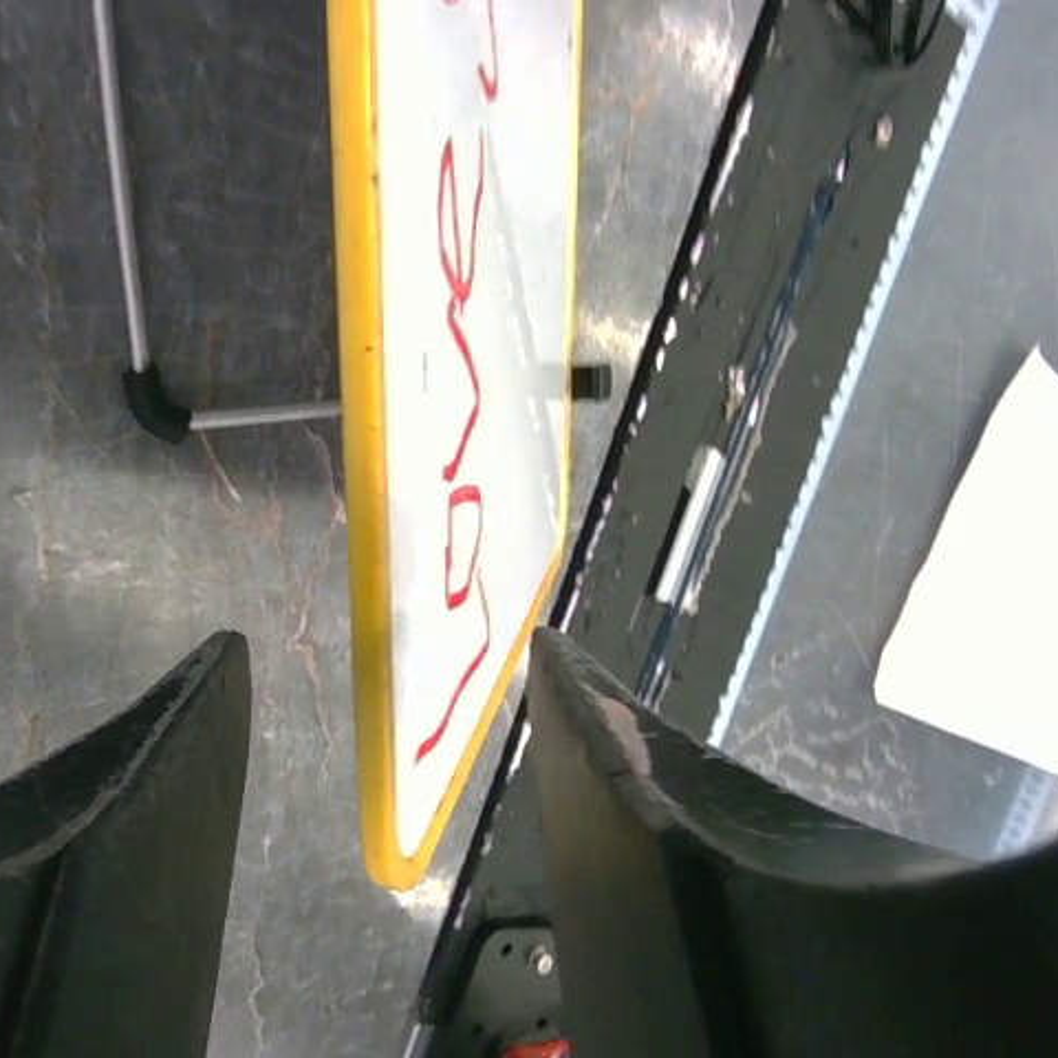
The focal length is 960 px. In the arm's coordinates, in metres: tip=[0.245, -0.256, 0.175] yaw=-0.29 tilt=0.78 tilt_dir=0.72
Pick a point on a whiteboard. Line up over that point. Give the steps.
Whiteboard: at (450, 67)
Going straight down, the gripper lands at: (376, 644)
Offset right in the image ~ 0.026 m
Offset up in the image ~ 0.091 m
Image right, in the arm's axes = (cos(yaw), sin(yaw)) = (cos(-0.29), sin(-0.29)) = (0.958, -0.286)
Image up, in the arm's axes = (-sin(yaw), cos(yaw)) = (0.286, 0.958)
Move = offset right * image right + offset up * image up = 0.026 * (0.958, -0.286) + 0.091 * (0.286, 0.958) = (0.051, 0.080) m
New position = tip + move = (0.245, -0.256) + (0.051, 0.080) = (0.296, -0.176) m
Length of the move = sqrt(0.051**2 + 0.080**2) = 0.095 m
Lined up before moving (within 0.02 m)? 0.095 >= 0.02, so no
